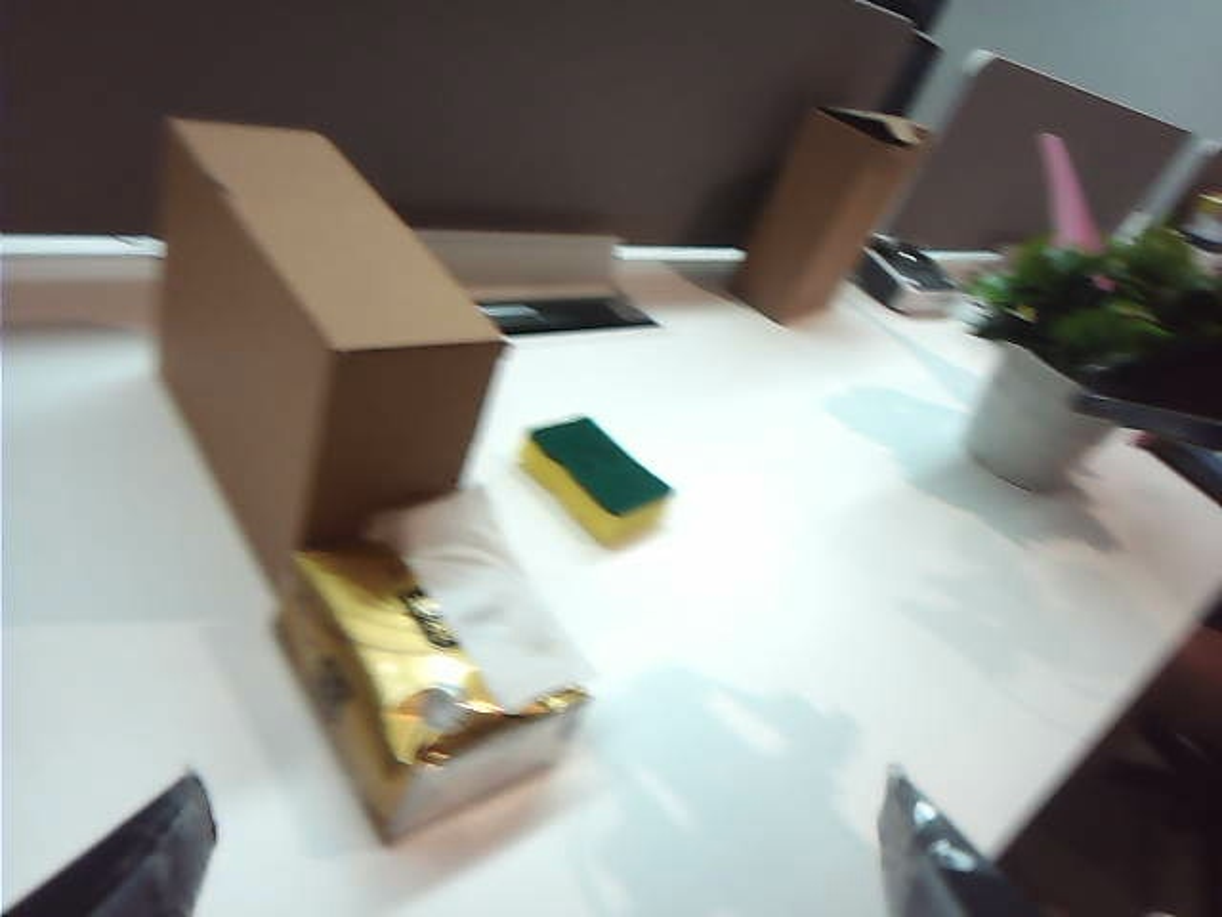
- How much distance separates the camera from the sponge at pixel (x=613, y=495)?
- It's roughly 24.2 inches from the lens.
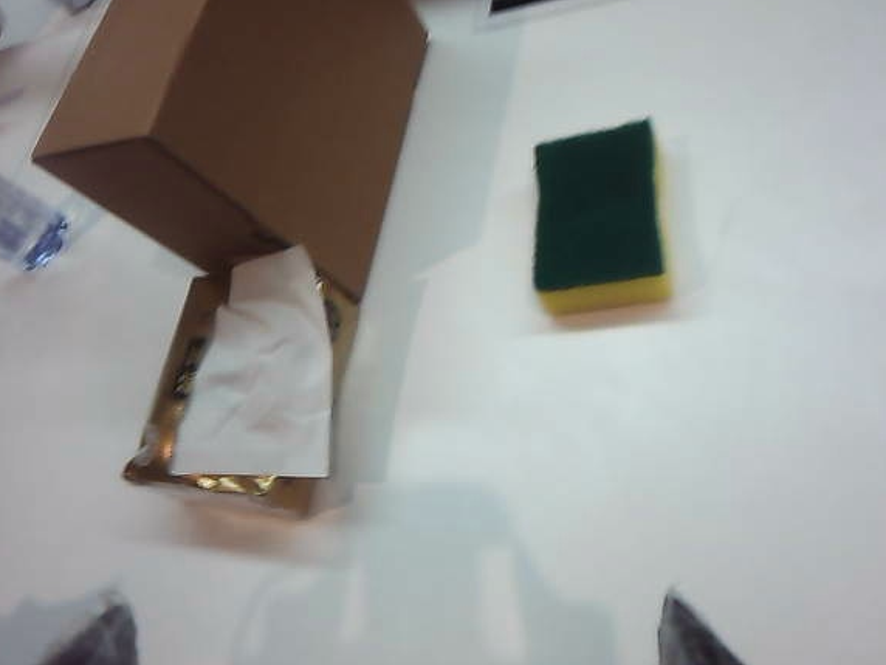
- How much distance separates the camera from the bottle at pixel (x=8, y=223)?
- It's roughly 23.7 inches from the lens.
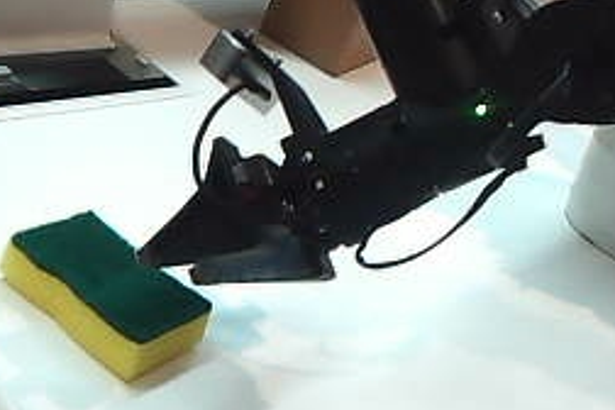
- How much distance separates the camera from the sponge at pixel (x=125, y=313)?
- It's roughly 23.7 inches from the lens.
